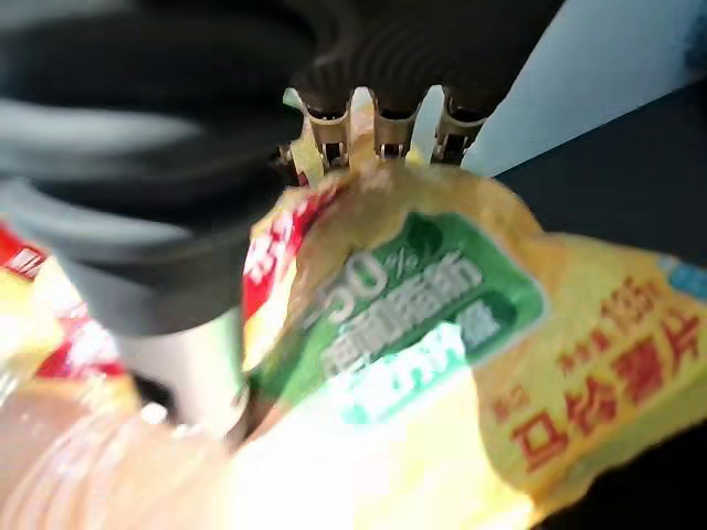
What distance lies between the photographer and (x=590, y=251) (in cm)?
8.8

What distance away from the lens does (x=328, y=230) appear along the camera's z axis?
109mm

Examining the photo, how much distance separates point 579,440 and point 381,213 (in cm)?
7.2

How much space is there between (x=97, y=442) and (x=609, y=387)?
5.35 inches

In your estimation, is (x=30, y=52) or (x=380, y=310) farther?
(x=380, y=310)

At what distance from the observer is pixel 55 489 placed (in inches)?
4.09

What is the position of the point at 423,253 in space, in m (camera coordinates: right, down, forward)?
(0.023, -0.008, 0.093)

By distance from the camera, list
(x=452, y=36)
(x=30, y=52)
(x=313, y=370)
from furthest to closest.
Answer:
(x=313, y=370), (x=452, y=36), (x=30, y=52)

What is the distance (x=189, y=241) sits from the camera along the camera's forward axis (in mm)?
54

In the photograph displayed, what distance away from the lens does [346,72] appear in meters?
0.068

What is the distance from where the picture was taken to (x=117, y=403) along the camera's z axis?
11.4 cm

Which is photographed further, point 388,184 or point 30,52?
point 388,184

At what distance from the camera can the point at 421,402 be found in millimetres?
83

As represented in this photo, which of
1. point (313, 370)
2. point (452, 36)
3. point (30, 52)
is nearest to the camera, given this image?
point (30, 52)

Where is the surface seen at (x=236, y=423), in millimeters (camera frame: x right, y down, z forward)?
(-26, 38, 93)

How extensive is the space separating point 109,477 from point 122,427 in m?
0.013

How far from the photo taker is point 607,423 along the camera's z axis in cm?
7.3

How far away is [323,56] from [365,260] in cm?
4.9

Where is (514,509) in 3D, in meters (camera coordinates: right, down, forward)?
(0.037, 0.048, 0.074)

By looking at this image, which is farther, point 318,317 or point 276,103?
point 318,317

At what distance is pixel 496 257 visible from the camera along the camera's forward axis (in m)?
0.087

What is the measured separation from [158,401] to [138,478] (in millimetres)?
30

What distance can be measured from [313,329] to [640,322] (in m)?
0.076
